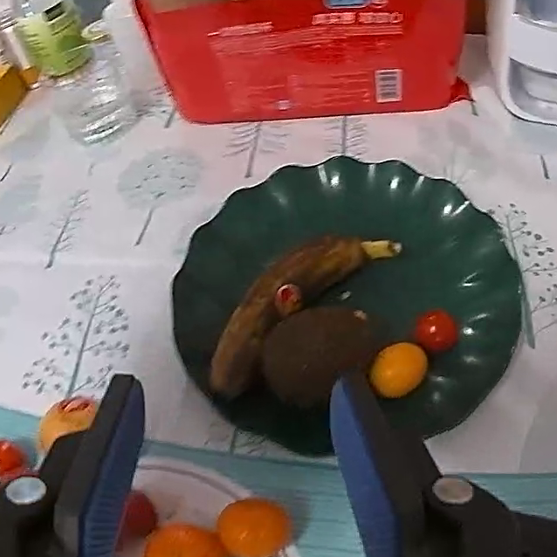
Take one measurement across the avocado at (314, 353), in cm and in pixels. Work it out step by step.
Real size ≈ 7.0 cm
Edges: (273, 393), (360, 311)
Apparent size = √((360 - 273)² + (393 - 311)²) = 120 px
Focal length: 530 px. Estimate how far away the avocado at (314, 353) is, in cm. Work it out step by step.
Distance = focal length × real size / apparent size = 530 × 7.0 / 120 = 30.9 cm
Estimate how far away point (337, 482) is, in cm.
29.8
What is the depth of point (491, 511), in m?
0.070
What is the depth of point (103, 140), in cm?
55.7
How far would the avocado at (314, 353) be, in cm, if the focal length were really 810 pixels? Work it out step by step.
Distance = focal length × real size / apparent size = 810 × 7.0 / 120 = 47.2 cm
